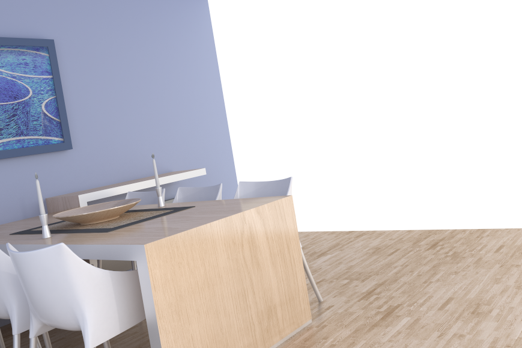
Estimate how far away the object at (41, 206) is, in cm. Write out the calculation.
Edges: (36, 173), (47, 238)
True span: about 34.3 cm
Apparent span = sqrt((47 - 36)^2 + (238 - 173)^2) = 66 px
Focal length: about 530 px
Distance from the camera = focal length * true span / apparent span = 530 * 34.3 / 66 = 275.4 cm
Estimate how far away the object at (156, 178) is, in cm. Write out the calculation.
Edges: (153, 154), (162, 207)
True span: about 34.4 cm
Apparent span = sqrt((162 - 153)^2 + (207 - 154)^2) = 54 px
Distance from the camera = focal length * true span / apparent span = 530 * 34.4 / 54 = 337.6 cm
